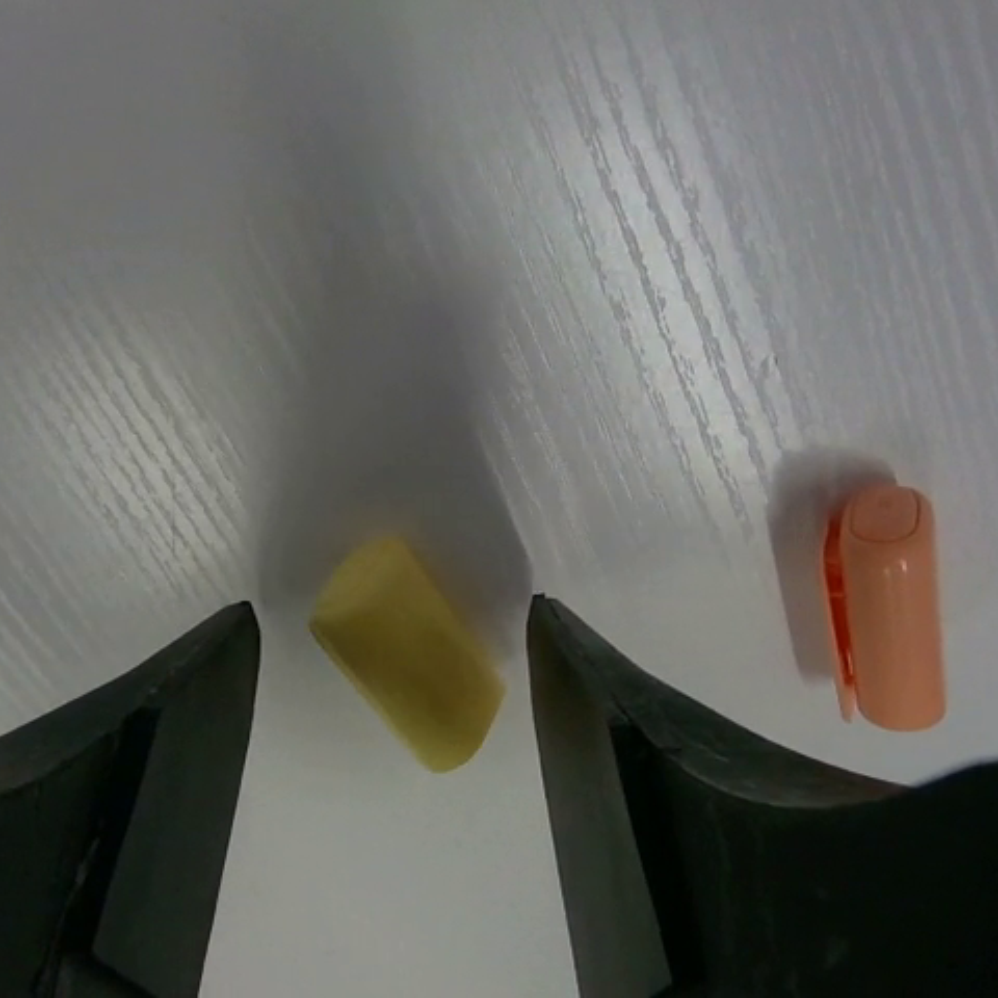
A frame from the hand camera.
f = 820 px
Based on the photo, the length of the orange cap at pixel (x=880, y=566) is estimated at 1.7 inches.
The camera sees the orange cap at pixel (x=880, y=566) at a depth of 5.3 inches.
